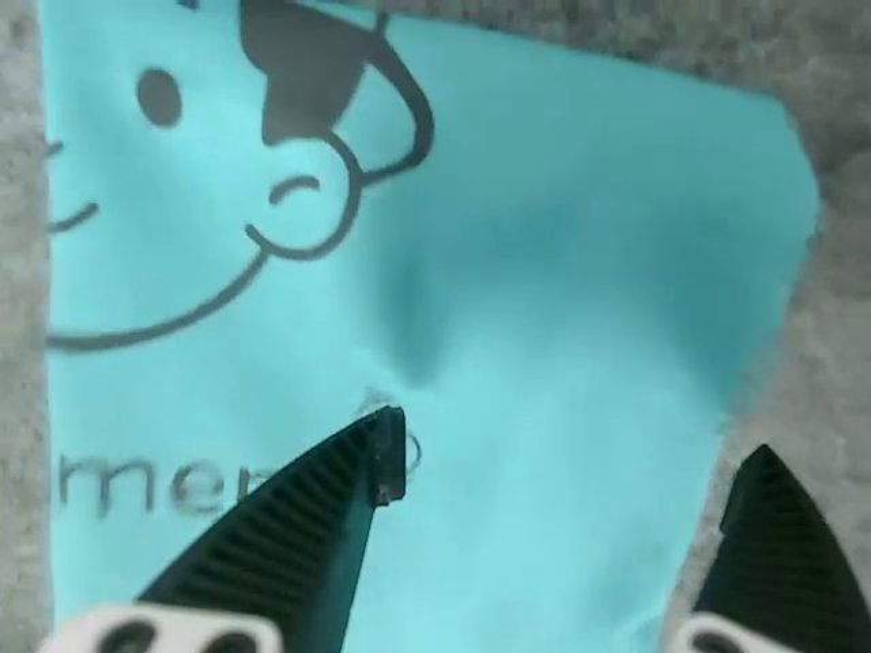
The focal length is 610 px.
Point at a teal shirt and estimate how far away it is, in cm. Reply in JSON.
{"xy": [545, 274], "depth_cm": 14.2}
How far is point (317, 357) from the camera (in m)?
0.15
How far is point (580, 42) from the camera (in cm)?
12.7
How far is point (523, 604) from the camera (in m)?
0.17
